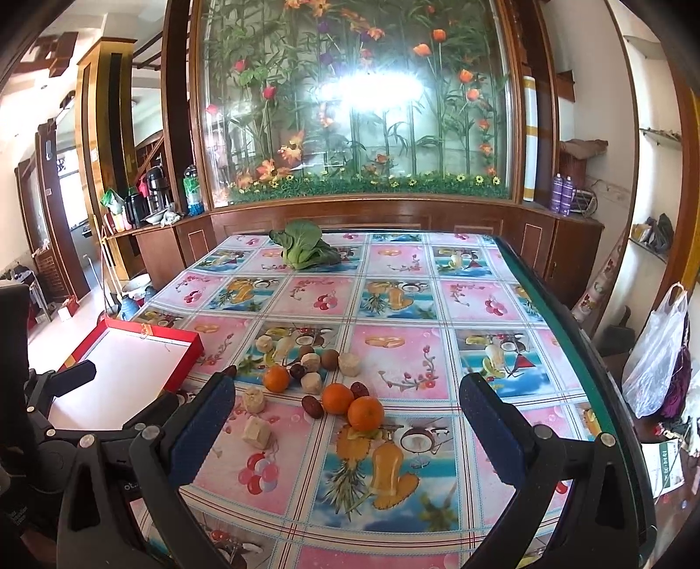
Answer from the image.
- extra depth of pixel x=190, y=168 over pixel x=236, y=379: 0.97 metres
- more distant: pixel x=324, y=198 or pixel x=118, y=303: Pixel x=118, y=303
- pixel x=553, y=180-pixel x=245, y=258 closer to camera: Pixel x=245, y=258
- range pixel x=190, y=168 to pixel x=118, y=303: 1.44 metres
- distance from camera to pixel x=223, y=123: 1.21 metres
